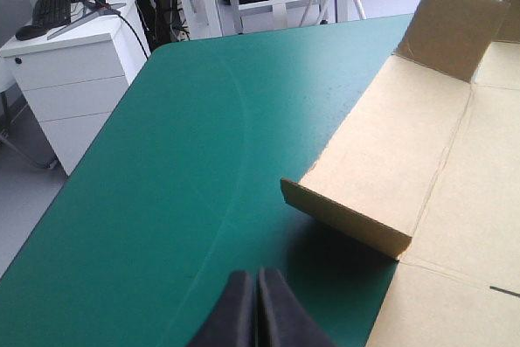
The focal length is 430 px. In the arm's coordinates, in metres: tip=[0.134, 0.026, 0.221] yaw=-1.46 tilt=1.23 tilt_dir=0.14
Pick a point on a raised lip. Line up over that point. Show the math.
Raised lip: pixel (345, 214)
Spot straight below the gripper: below the image
Offset right in the image ≈ 0.059 m
Offset up in the image ≈ 0.152 m
Image right, in the arm's axes = (cos(yaw), sin(yaw)) = (cos(-1.46), sin(-1.46)) = (0.111, -0.994)
Image up, in the arm's axes = (-sin(yaw), cos(yaw)) = (0.994, 0.111)
Move = offset right * image right + offset up * image up = 0.059 * (0.111, -0.994) + 0.152 * (0.994, 0.111) = (0.158, -0.042) m
New position = tip + move = (0.134, 0.026) + (0.158, -0.042) = (0.292, -0.016) m
Length of the move = sqrt(0.158^2 + (-0.042)^2) = 0.163 m
Lined up before the move (within 0.02 m)? 0.163 >= 0.02, so no
